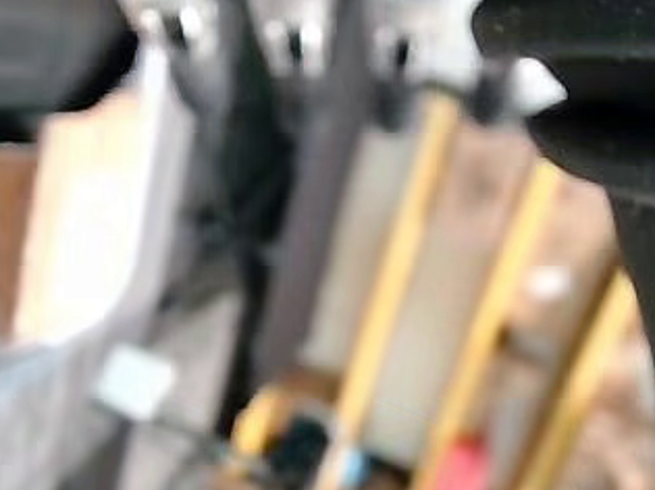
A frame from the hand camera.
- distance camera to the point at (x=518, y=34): 2.9 inches.
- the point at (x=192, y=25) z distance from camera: 5.4 inches.
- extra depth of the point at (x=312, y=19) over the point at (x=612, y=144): 2.9 inches.
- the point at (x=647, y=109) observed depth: 2.9 inches.
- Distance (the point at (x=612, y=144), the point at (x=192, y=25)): 3.8 inches.
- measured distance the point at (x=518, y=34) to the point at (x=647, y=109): 0.7 inches.
